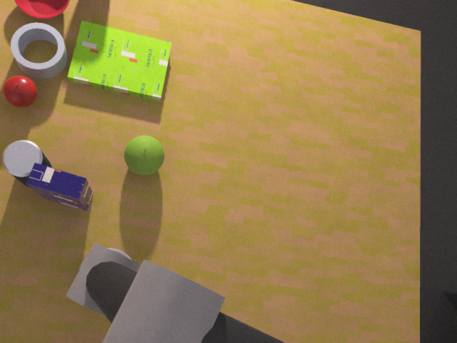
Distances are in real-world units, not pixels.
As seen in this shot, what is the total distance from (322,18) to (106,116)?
0.589 m

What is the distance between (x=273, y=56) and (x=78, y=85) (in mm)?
452

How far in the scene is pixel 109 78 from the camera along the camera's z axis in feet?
3.075

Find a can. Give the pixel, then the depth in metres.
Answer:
(23, 159), 0.772 metres

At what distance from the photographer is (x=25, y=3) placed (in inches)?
37.07

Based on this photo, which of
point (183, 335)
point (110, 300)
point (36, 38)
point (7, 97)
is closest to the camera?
point (183, 335)

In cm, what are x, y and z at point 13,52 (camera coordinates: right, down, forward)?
(-42.5, -23.6, 87.9)

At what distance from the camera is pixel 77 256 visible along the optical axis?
874 mm

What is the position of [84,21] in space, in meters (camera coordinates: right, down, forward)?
(-0.308, -0.321, 0.951)

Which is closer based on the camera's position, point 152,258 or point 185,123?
point 152,258

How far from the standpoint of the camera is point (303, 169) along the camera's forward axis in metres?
1.019

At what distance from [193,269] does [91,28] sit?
55.6cm

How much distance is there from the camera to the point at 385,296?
1.001 metres

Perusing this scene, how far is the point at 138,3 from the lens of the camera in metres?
1.012

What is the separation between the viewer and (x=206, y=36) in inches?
40.68

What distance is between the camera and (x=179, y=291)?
375mm

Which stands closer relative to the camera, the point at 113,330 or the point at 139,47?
the point at 113,330

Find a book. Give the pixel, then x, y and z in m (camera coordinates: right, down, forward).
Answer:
(119,61), at (-0.233, -0.235, 0.950)

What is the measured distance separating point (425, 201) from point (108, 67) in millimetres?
1458
